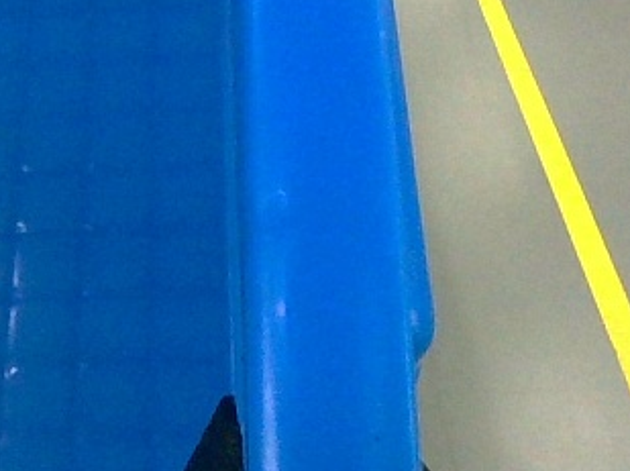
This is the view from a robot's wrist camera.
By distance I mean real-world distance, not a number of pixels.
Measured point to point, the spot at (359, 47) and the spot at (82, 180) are 7.4 inches apart.
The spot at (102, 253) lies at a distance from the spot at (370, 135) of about 7.1 inches.
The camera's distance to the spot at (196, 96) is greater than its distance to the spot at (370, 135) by 7.3 inches.
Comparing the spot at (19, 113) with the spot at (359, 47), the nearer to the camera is the spot at (359, 47).
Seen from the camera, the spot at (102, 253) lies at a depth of 9.7 inches.
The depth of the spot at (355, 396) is 3.0 inches.
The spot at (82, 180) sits 10.1 inches from the camera.
